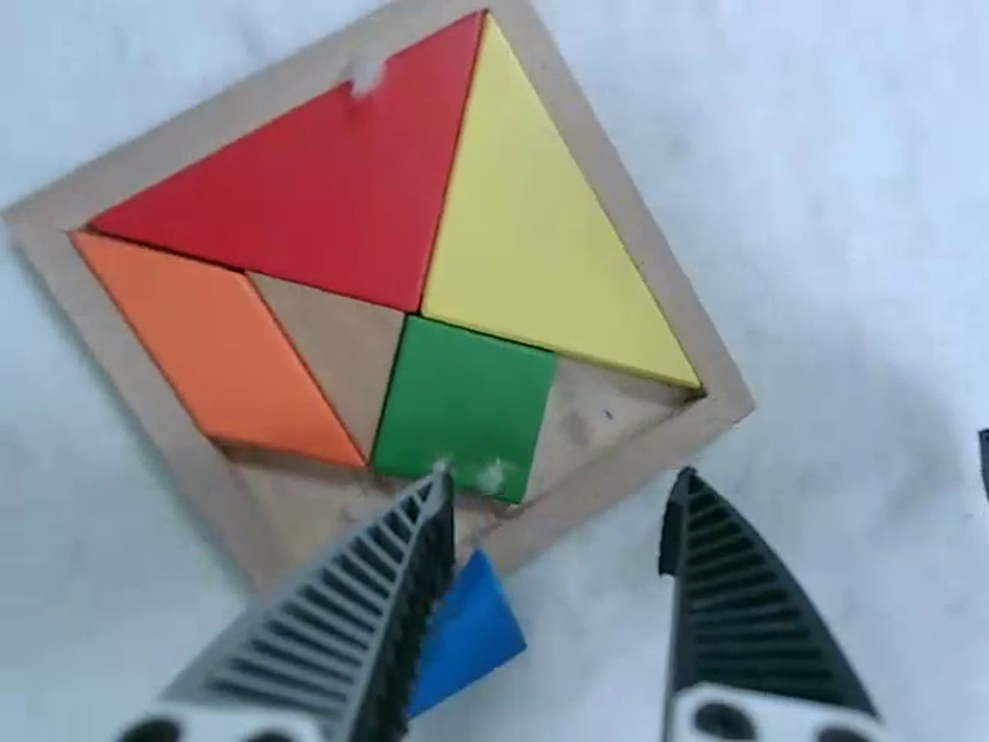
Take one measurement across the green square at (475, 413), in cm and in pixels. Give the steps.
True size ≈ 3.6 cm
Opposite edges: (386, 391), (540, 430)
Size in pixels = √((540 − 386)² + (430 − 391)²) = 159 px
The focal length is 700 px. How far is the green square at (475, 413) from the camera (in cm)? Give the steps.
Depth = focal length × true size / size in pixels = 700 × 3.6 / 159 = 15.8 cm
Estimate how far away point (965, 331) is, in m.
0.18
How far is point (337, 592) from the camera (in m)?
0.10
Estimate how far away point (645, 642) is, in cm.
17.2
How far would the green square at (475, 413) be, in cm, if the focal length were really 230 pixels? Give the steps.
Depth = focal length × true size / size in pixels = 230 × 3.6 / 159 = 5.2 cm
